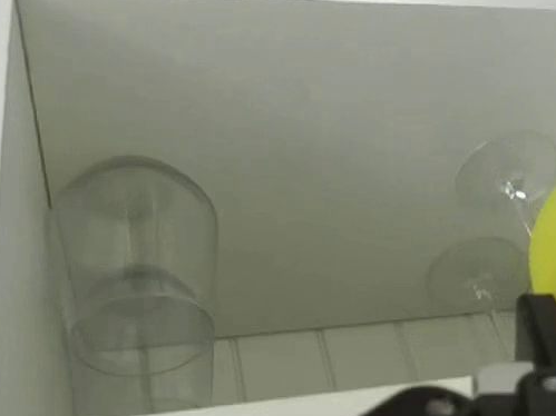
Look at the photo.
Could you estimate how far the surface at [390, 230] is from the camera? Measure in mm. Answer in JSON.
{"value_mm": 567}

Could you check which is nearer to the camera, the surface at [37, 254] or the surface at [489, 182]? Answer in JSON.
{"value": "surface at [37, 254]"}

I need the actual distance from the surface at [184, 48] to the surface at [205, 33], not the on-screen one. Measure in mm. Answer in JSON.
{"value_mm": 14}

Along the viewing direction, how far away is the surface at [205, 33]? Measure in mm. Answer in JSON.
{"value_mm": 438}

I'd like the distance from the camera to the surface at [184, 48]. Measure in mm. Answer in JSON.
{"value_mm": 443}

